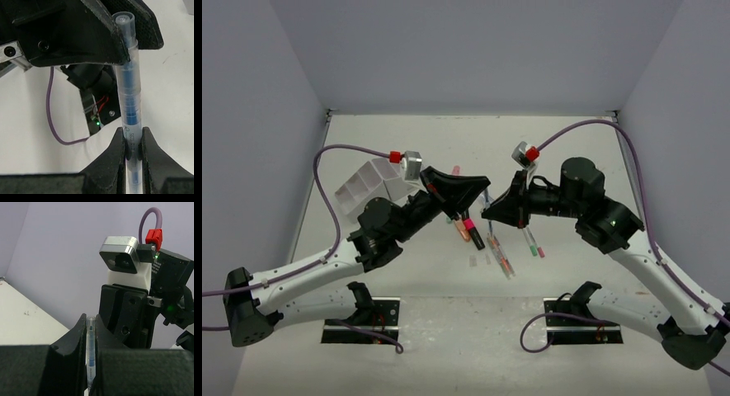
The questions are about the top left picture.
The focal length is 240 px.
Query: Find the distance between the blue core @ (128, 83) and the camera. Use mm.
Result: 100
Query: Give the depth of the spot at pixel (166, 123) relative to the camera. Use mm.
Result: 492
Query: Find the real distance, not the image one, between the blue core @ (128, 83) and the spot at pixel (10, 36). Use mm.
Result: 78
